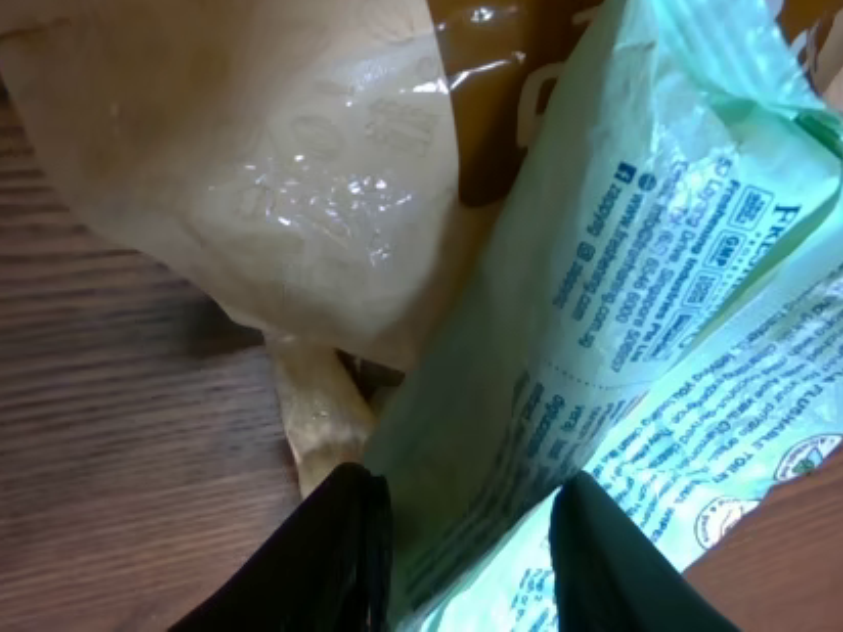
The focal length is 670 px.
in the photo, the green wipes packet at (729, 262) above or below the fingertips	above
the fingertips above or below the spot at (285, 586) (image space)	above
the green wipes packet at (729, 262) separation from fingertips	5 centimeters
